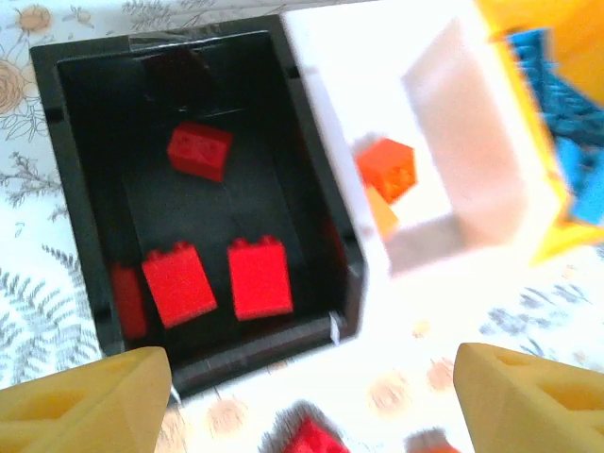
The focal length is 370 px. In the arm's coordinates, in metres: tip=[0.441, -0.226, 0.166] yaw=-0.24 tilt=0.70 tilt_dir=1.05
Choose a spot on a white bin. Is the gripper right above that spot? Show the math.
White bin: at (491, 123)
Spot straight below the gripper: (266, 335)
Error right in the image ~ 0.131 m
Error up in the image ~ 0.121 m
Image right, in the arm's axes = (cos(yaw), sin(yaw)) = (cos(-0.24), sin(-0.24)) = (0.971, -0.238)
Image up, in the arm's axes = (-sin(yaw), cos(yaw)) = (0.238, 0.971)
Move = error right * image right + error up * image up = 0.131 * (0.971, -0.238) + 0.121 * (0.238, 0.971) = (0.156, 0.086) m
Goal = tip + move = (0.441, -0.226) + (0.156, 0.086) = (0.597, -0.140) m
Distance to move = sqrt(0.156**2 + 0.086**2) = 0.178 m
Lined up (within 0.02 m)? 0.178 >= 0.02, so no
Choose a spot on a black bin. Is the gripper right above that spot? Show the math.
Black bin: at (80, 208)
Spot straight below the gripper: (266, 335)
Error right in the image ~ -0.083 m
Error up in the image ~ 0.057 m
Image right, in the arm's axes = (cos(yaw), sin(yaw)) = (cos(-0.24), sin(-0.24)) = (0.971, -0.238)
Image up, in the arm's axes = (-sin(yaw), cos(yaw)) = (0.238, 0.971)
Move = error right * image right + error up * image up = -0.083 * (0.971, -0.238) + 0.057 * (0.238, 0.971) = (-0.067, 0.075) m
Goal = tip + move = (0.441, -0.226) + (-0.067, 0.075) = (0.374, -0.151) m
Distance to move = sqrt((-0.067)**2 + 0.075**2) = 0.101 m
Lined up (within 0.02 m)? 0.101 >= 0.02, so no
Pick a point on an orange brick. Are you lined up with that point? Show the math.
Orange brick: at (387, 168)
Spot straight below the gripper: (266, 335)
Error right in the image ~ 0.080 m
Error up in the image ~ 0.103 m
Image right, in the arm's axes = (cos(yaw), sin(yaw)) = (cos(-0.24), sin(-0.24)) = (0.971, -0.238)
Image up, in the arm's axes = (-sin(yaw), cos(yaw)) = (0.238, 0.971)
Move = error right * image right + error up * image up = 0.080 * (0.971, -0.238) + 0.103 * (0.238, 0.971) = (0.102, 0.081) m
Goal = tip + move = (0.441, -0.226) + (0.102, 0.081) = (0.543, -0.145) m
Distance to move = sqrt(0.102**2 + 0.081**2) = 0.130 m
Lined up (within 0.02 m)? 0.130 >= 0.02, so no
